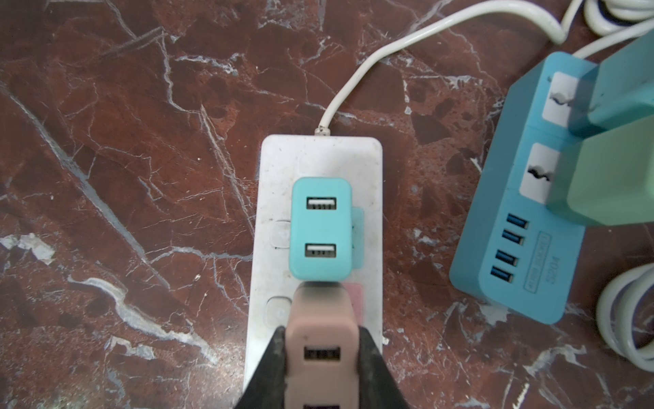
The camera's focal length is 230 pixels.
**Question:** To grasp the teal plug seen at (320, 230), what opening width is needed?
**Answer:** Approx. 2.5 cm

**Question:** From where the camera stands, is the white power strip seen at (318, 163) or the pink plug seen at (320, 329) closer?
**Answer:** The pink plug

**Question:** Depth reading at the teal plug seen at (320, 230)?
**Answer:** Approx. 9.4 cm

